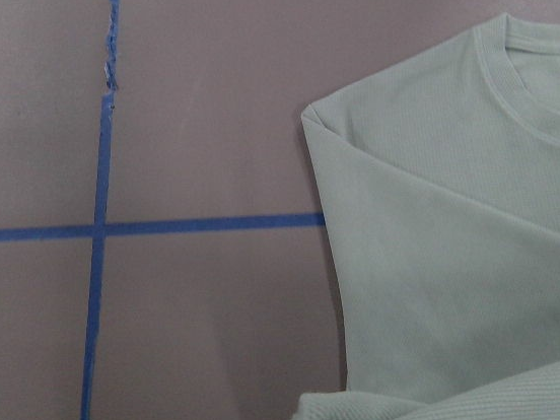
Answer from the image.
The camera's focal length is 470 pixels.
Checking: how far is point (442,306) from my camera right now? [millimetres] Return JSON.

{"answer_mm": 299}

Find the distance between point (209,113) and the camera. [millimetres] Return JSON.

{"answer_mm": 354}

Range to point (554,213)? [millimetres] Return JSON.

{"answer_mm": 305}

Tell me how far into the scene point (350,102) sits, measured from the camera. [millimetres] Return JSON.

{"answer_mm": 344}

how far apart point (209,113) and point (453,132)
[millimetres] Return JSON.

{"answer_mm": 176}

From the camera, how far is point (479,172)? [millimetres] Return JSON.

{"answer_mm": 318}

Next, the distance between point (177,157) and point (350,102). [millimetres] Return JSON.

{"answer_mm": 133}

